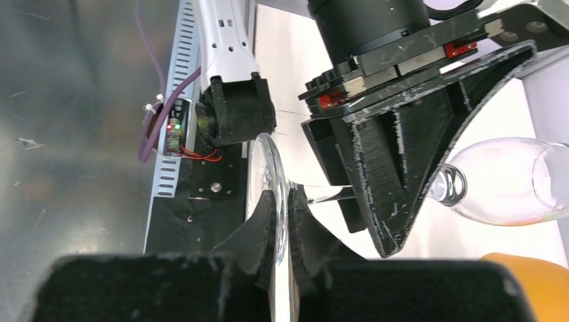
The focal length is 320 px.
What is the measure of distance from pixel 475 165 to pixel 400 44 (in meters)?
0.093

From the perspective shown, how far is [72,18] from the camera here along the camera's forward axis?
1.516ft

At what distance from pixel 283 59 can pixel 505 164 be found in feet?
1.465

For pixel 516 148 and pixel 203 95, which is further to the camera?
pixel 203 95

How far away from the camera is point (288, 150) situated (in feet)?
1.707

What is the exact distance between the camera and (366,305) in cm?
3.0

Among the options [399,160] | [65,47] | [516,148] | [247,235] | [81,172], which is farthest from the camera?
[65,47]

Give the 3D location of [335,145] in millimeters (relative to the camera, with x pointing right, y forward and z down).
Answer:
(33, 208, -10)

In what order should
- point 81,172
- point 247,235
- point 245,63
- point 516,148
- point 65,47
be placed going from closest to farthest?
point 247,235 < point 516,148 < point 245,63 < point 81,172 < point 65,47

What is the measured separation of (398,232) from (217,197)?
32.3 centimetres

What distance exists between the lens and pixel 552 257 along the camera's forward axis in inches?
25.93

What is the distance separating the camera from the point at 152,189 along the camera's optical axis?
1.423 feet

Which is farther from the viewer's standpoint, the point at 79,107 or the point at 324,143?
the point at 79,107

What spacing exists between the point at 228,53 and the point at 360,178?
250 millimetres

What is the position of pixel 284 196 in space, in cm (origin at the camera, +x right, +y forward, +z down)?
(0.0, 13.2, 1.5)

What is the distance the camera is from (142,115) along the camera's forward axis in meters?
0.457

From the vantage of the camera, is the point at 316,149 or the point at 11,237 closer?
the point at 316,149

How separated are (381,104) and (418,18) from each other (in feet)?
0.156

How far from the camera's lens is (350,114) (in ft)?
0.485

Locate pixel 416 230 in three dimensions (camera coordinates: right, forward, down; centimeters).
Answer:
(23.0, 55.7, 12.2)

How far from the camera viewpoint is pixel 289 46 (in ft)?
1.913

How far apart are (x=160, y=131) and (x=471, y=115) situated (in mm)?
402

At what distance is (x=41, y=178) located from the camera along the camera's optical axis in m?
0.393
